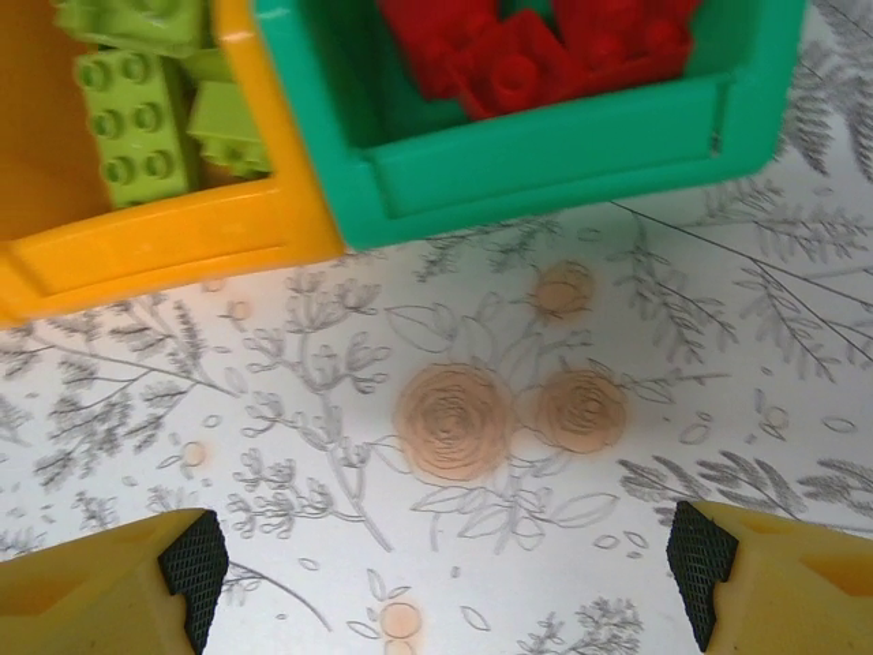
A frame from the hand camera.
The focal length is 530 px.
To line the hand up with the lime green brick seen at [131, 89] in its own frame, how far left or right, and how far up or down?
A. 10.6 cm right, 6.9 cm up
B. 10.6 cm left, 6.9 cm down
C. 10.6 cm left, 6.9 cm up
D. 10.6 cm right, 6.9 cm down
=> C. 10.6 cm left, 6.9 cm up
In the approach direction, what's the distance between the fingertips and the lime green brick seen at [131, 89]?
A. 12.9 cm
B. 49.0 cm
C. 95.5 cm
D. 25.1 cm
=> A. 12.9 cm
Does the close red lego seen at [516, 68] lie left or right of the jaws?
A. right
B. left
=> A. right
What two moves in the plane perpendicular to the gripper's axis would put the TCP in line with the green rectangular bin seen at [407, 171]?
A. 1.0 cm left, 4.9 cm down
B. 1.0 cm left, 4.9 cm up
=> B. 1.0 cm left, 4.9 cm up
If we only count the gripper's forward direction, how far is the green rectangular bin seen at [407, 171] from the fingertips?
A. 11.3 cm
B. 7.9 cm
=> B. 7.9 cm
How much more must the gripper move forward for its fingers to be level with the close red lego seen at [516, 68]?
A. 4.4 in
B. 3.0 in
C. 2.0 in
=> A. 4.4 in
